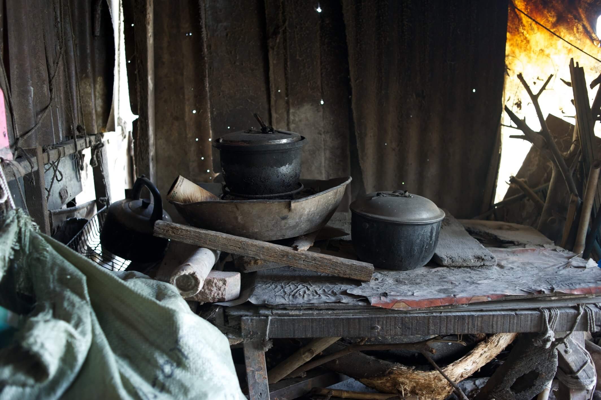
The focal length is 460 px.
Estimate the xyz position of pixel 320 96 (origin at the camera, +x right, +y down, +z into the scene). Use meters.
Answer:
(0.17, -0.90, 3.99)

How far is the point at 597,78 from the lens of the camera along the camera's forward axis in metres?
3.34

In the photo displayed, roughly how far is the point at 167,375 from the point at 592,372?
2.40 m

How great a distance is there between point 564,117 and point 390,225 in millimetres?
2487

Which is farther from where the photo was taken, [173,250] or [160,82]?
[160,82]

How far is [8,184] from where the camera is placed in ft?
7.00

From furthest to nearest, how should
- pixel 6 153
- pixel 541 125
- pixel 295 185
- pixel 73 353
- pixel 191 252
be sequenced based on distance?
pixel 541 125 → pixel 295 185 → pixel 191 252 → pixel 6 153 → pixel 73 353

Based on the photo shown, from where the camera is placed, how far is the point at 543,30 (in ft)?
12.4

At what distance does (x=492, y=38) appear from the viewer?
3.89 m

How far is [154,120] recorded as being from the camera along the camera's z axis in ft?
12.7

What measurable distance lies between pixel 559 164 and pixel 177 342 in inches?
130

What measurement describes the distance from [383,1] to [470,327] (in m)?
2.72

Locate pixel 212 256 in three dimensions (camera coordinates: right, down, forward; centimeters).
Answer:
(-41, 27, 215)

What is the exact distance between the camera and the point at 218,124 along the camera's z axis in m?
3.98

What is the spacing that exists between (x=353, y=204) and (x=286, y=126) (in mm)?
1645

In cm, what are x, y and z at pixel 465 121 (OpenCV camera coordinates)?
(148, -70, 411)

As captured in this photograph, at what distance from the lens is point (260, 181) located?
251cm

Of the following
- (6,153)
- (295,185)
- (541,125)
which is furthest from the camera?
(541,125)

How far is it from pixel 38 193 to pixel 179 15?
214 cm

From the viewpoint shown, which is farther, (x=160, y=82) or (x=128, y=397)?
(x=160, y=82)

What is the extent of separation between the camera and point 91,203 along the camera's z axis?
360cm

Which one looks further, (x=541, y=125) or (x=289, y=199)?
(x=541, y=125)

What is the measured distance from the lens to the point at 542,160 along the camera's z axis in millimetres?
4066
